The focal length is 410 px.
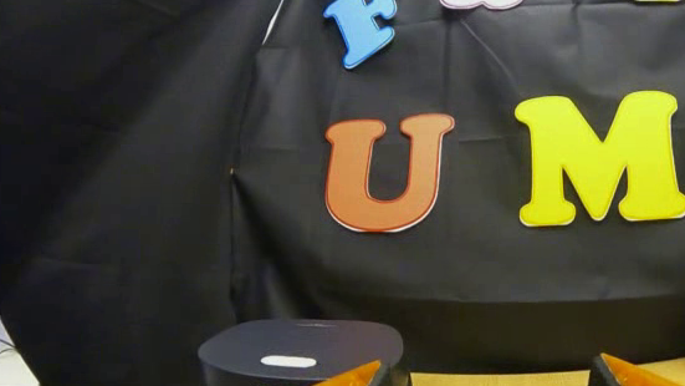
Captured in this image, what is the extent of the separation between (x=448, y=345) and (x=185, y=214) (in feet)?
2.332

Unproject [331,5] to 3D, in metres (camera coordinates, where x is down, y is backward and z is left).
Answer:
(-0.664, -1.143, 0.088)

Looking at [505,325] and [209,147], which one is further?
[209,147]

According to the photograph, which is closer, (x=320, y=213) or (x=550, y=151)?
(x=550, y=151)

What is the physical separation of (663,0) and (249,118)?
1.120 metres

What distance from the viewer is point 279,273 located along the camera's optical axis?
0.986 meters

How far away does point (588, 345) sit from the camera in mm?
594

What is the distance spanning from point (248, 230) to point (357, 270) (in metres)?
0.344

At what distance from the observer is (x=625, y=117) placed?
0.594m

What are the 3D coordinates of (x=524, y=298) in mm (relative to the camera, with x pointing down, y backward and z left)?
(232, -665, -333)

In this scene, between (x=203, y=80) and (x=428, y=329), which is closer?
(x=428, y=329)

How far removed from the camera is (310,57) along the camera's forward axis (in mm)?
1126

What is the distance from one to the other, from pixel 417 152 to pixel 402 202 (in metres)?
0.129

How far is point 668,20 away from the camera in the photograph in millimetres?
556

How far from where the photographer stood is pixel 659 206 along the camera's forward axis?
0.537 meters

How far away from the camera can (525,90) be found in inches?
28.97

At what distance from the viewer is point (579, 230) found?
628 mm

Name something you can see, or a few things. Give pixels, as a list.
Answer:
- release button [287, 362]
